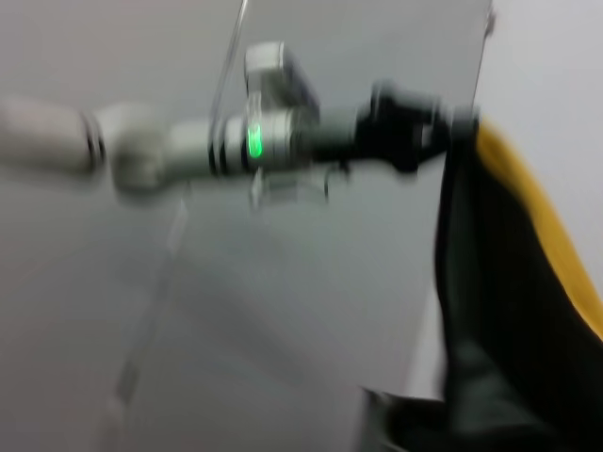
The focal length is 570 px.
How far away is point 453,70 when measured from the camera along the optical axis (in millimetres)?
876

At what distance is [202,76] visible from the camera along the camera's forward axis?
2.288ft

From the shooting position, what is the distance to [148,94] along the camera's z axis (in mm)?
666

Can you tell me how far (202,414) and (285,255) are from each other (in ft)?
0.688

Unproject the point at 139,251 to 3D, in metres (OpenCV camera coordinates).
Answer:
(-0.184, 0.027, 0.628)

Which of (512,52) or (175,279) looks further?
(512,52)

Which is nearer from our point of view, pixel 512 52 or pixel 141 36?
pixel 141 36

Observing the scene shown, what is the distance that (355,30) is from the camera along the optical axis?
31.60 inches

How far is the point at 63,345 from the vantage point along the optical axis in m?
0.583

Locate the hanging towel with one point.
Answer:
(496, 312)

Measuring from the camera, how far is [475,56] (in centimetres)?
90.0

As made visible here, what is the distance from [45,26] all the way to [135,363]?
0.379m

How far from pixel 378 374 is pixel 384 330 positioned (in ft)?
0.197

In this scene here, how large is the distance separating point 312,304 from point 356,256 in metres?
0.092

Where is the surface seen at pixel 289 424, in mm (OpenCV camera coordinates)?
(-22, 241, 701)

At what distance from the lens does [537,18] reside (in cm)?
83.5

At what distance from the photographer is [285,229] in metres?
0.717
